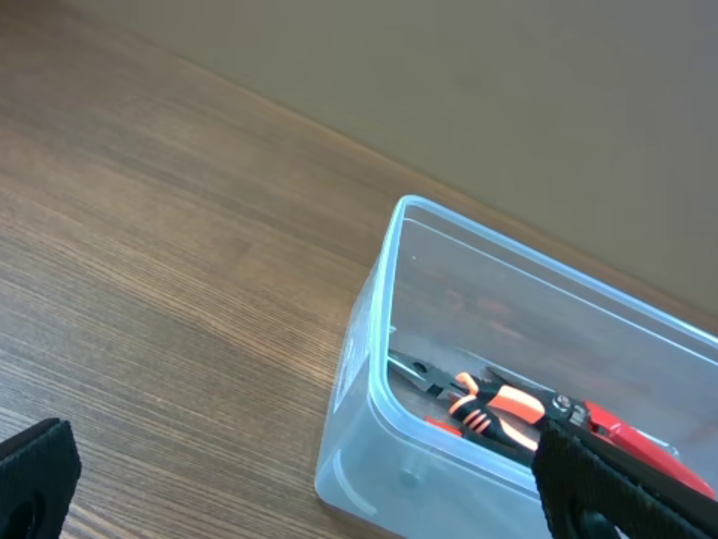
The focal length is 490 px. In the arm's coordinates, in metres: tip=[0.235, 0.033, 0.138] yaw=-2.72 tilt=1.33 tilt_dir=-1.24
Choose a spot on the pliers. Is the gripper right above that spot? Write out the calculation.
Pliers: at (497, 404)
Going straight down, the gripper lands: below the image
Gap right in the image ≈ 0.196 m
Gap up in the image ≈ 0.147 m
Image right, in the arm's axes = (cos(yaw), sin(yaw)) = (cos(-2.72), sin(-2.72)) = (-0.912, -0.409)
Image up, in the arm's axes = (-sin(yaw), cos(yaw)) = (0.409, -0.912)
Move = gap right * image right + gap up * image up = 0.196 * (-0.912, -0.409) + 0.147 * (0.409, -0.912) = (-0.119, -0.214) m
Goal = tip + move = (0.235, 0.033) + (-0.119, -0.214) = (0.116, -0.181) m
Length of the move = sqrt((-0.119)^2 + (-0.214)^2) = 0.245 m
Lined up (within 0.02 m)? 0.245 >= 0.02, so no
